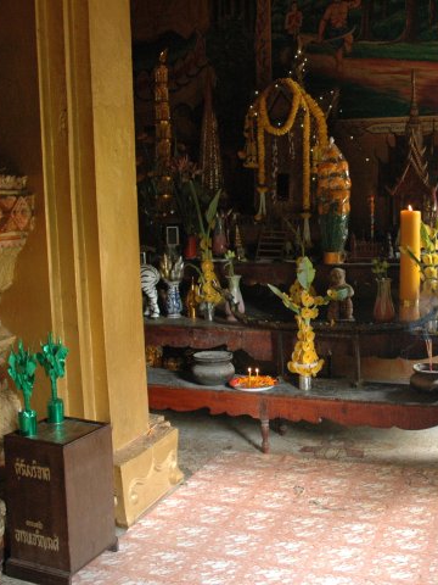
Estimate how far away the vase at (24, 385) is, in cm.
269.5
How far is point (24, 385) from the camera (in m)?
2.641
